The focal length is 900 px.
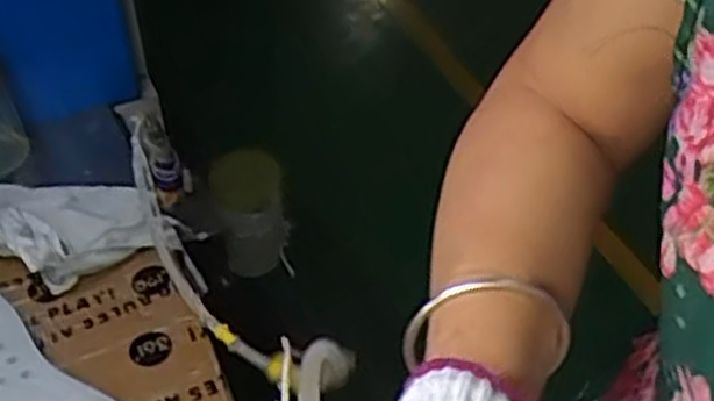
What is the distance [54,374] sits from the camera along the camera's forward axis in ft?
2.161

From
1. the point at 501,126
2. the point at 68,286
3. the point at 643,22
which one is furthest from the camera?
the point at 68,286

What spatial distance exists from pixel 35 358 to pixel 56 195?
6.84 inches

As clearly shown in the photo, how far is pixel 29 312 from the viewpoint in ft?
2.354

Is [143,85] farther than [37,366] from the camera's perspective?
Yes

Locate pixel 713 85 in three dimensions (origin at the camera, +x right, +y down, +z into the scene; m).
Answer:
(0.092, -0.030, 0.233)

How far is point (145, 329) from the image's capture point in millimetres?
715

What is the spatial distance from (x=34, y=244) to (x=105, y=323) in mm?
85

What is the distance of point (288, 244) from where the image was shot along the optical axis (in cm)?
94.8

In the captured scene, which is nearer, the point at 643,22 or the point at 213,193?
the point at 643,22

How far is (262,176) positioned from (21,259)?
24.3 cm

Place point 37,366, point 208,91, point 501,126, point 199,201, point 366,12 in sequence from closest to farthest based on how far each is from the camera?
point 501,126, point 37,366, point 199,201, point 208,91, point 366,12

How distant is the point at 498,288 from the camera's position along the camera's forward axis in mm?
324

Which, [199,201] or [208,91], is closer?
[199,201]

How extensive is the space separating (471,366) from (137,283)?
509mm

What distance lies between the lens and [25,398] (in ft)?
2.115

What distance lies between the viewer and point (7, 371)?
0.659 m

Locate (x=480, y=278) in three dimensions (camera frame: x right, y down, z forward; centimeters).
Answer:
(4.5, 2.9, 32.9)

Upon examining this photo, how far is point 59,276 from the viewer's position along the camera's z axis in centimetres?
71.9

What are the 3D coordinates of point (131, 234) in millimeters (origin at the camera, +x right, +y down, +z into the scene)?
(-189, 28, 750)

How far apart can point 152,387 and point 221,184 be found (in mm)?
241

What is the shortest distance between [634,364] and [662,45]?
170 mm

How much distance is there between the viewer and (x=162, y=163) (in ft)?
2.562
